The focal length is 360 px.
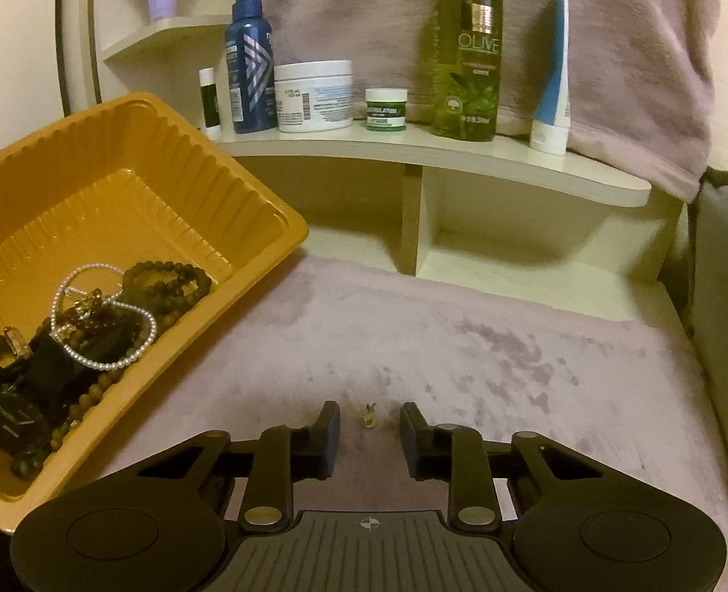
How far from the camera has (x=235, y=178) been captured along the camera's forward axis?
260 millimetres

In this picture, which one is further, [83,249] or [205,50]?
[205,50]

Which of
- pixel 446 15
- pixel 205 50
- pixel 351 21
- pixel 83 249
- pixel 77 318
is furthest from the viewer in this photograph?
pixel 205 50

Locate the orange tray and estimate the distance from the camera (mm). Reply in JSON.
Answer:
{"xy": [273, 219], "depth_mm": 264}

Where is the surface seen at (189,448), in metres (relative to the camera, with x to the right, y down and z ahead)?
(-0.042, 0.036, 0.075)

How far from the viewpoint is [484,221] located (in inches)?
13.01

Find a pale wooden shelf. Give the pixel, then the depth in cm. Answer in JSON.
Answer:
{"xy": [467, 156], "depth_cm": 21.8}

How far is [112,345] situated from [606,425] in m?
0.276

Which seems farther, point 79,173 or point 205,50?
point 205,50

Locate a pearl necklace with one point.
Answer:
(96, 365)

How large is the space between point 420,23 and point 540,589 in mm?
338

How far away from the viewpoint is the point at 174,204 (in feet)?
0.922

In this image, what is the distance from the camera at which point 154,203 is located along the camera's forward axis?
280mm

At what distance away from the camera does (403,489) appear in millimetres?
140

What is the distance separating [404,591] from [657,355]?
256 millimetres

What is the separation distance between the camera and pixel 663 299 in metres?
0.263

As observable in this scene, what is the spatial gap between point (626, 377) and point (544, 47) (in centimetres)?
24.8

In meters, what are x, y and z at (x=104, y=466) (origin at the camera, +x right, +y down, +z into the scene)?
(-0.134, 0.084, 0.139)

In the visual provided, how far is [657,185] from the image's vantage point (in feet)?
0.711

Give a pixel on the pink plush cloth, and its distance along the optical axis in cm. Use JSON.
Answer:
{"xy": [467, 337], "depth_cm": 21.9}

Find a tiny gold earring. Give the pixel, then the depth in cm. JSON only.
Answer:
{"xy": [367, 419], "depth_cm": 17.1}

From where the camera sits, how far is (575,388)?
0.592ft
